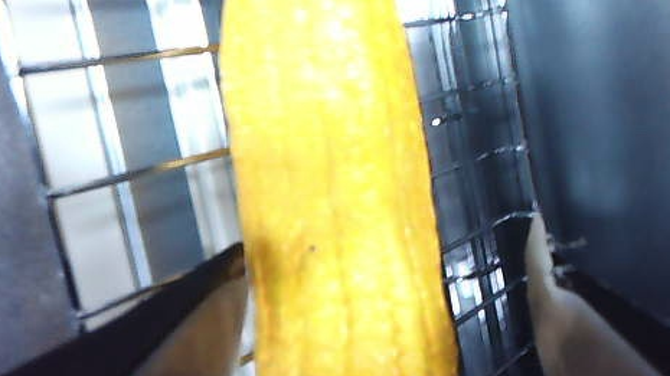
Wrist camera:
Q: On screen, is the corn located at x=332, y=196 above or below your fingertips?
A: above
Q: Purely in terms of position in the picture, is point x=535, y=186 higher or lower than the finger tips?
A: higher
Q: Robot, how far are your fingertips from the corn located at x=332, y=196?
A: 0.019 m
